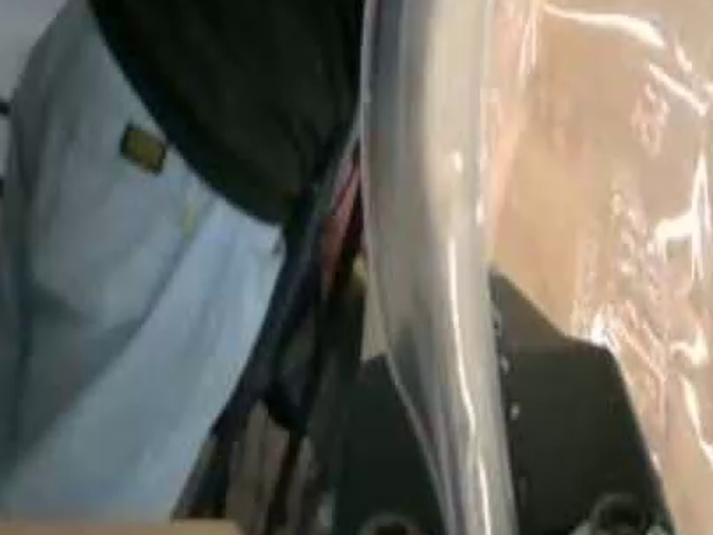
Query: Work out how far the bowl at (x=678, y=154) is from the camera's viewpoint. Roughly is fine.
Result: about 191 mm
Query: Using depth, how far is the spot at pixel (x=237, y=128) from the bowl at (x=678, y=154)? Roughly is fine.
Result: about 773 mm
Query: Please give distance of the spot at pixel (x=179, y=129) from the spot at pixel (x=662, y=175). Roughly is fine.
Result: about 785 mm
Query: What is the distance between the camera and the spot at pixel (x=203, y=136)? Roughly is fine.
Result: about 928 mm
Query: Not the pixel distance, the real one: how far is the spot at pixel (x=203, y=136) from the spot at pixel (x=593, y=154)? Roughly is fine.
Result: about 779 mm
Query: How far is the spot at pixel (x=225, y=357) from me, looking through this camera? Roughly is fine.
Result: about 1023 mm
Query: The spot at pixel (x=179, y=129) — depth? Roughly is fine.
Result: about 925 mm
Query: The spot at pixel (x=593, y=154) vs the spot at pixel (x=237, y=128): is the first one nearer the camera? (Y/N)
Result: Y
